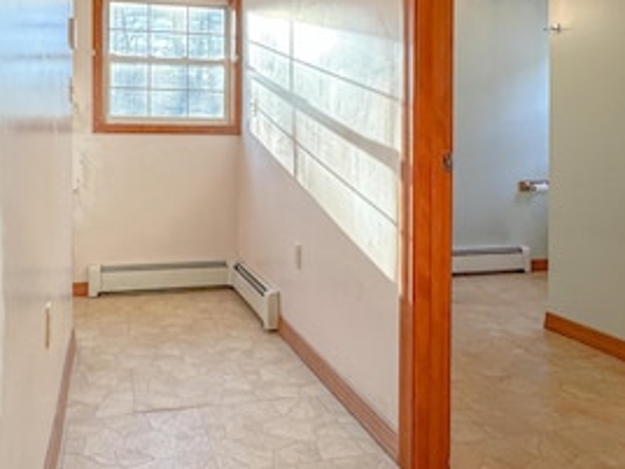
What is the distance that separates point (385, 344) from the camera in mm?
2130

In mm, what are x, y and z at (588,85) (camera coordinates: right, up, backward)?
(1430, 804, -3181)

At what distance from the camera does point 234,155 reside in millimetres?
4142

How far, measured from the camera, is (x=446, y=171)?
6.36 feet

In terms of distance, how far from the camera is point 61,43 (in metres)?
2.02

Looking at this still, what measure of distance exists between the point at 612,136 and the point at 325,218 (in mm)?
1554

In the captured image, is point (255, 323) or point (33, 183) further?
point (255, 323)

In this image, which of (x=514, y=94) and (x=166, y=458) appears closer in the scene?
(x=166, y=458)

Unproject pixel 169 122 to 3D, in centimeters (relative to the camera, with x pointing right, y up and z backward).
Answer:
(-100, 79, -399)

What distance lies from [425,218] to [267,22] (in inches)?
79.5

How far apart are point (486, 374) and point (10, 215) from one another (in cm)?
232

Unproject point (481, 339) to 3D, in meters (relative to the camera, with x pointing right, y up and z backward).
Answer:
(0.88, -0.52, -3.40)

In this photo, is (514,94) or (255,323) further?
(514,94)

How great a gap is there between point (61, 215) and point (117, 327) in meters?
1.28

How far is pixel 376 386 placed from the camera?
222cm

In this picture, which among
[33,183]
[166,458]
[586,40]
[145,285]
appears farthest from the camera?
[145,285]

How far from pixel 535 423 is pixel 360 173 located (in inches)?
44.8

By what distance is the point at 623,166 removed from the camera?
120 inches

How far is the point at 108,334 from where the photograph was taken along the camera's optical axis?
3187 millimetres

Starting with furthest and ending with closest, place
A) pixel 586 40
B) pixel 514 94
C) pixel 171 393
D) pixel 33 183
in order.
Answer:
pixel 514 94 → pixel 586 40 → pixel 171 393 → pixel 33 183

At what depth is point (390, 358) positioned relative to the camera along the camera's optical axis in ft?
6.89

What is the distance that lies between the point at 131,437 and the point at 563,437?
1530 millimetres

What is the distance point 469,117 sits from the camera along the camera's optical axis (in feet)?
15.7
